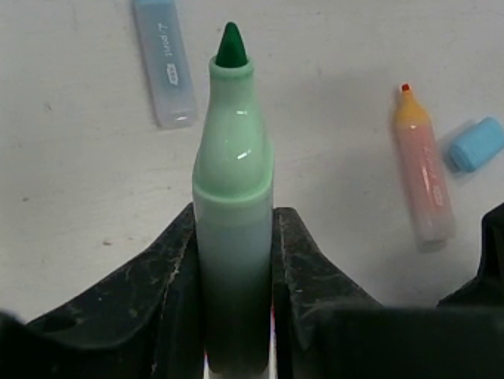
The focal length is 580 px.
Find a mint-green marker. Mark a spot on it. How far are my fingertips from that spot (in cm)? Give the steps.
Where the fingertips would meet: pixel (242, 219), depth ≈ 14.9 cm
Mint-green marker: pixel (234, 170), depth ≈ 9.8 cm
Ahead = object depth - fingertip depth = 9.8 - 14.9 = -5.1 cm
Right of the fingertips ≈ 0.0 cm
Down from the fingertips ≈ -1.4 cm
Distance = √(ahead² + right² + down²) = √((-5.1)² + 0.0² + (-1.4)²) = 5.3 cm
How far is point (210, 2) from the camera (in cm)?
36.6
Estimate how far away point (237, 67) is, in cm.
9.5
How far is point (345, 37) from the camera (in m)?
0.390
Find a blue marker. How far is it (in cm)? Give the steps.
Position in the image: (154, 8)
Edges: (143, 48), (182, 40)
Apparent size = √((182 - 143)² + (48 - 40)²) = 40 px
True size ≈ 2.3 cm
Distance from the camera = focal length · true size / apparent size = 580 · 2.3 / 40 = 33.4 cm
